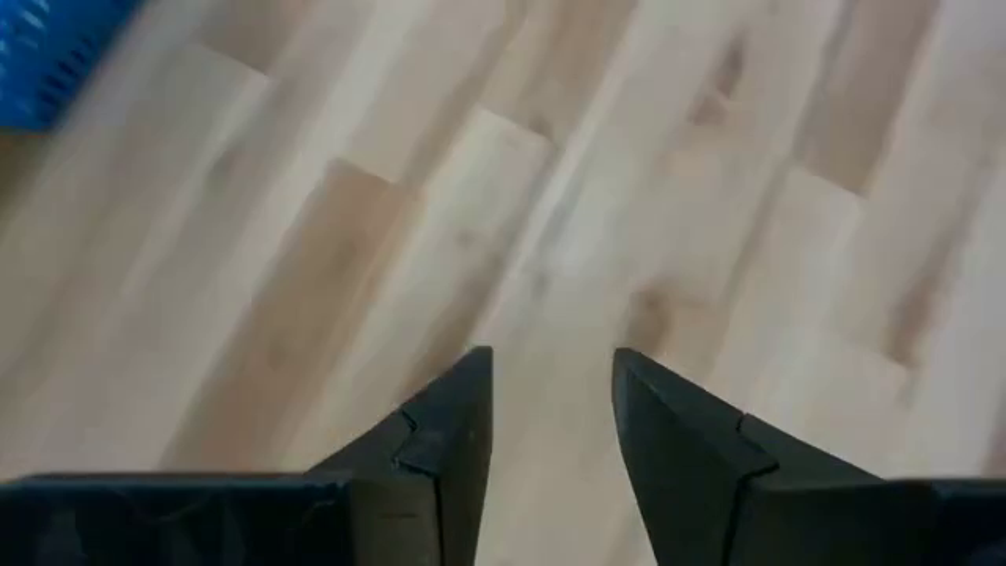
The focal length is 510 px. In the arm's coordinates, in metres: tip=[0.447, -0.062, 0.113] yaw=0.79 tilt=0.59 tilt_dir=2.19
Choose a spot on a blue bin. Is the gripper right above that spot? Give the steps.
Blue bin: pixel (57, 32)
Spot straight below the gripper: (505, 390)
Offset right in the picture ≈ -0.174 m
Offset up in the picture ≈ 0.133 m
Picture right, in the arm's axes = (cos(yaw), sin(yaw)) = (cos(0.79), sin(0.79)) = (0.704, 0.710)
Picture up, in the arm's axes = (-sin(yaw), cos(yaw)) = (-0.710, 0.704)
Move = offset right · picture right + offset up · picture up = -0.174 · (0.704, 0.710) + 0.133 · (-0.710, 0.704) = (-0.217, -0.030) m
Target = tip + move = (0.447, -0.062) + (-0.217, -0.030) = (0.230, -0.092) m
Length of the move = √((-0.217)² + (-0.030)²) = 0.219 m
Lined up (within 0.02 m)? 0.219 ≥ 0.02, so no
